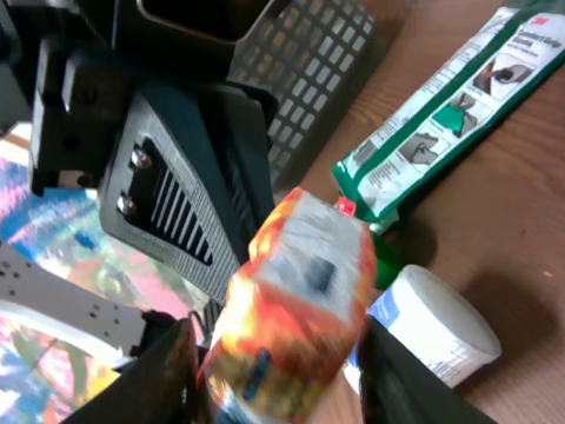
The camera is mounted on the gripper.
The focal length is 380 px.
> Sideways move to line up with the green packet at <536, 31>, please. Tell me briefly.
Best guess: 9.6 inches to the right.
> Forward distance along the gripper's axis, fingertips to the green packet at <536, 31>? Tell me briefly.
Roughly 12.4 inches ahead of the tips.
